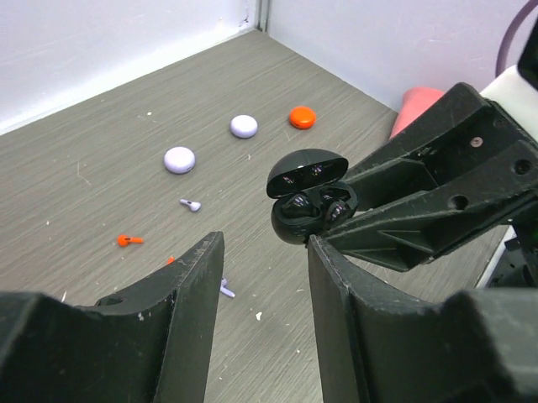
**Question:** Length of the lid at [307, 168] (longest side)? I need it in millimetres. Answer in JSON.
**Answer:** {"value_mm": 42}

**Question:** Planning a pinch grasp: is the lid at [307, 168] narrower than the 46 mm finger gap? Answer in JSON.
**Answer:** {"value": true}

